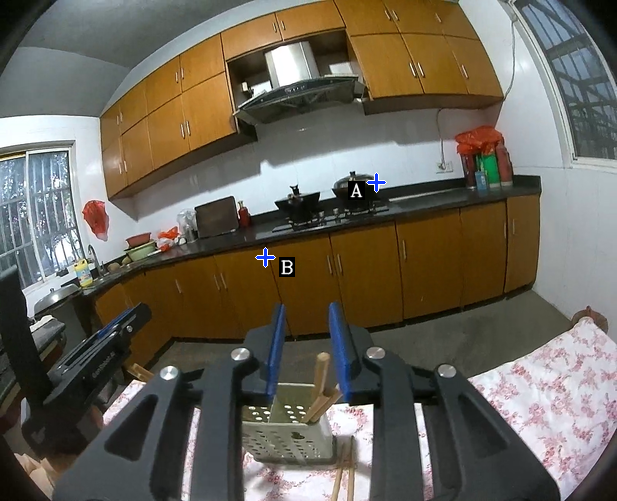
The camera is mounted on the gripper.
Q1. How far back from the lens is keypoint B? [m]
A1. 1.43m

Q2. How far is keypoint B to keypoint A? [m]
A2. 0.85m

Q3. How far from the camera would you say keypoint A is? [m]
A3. 1.44m

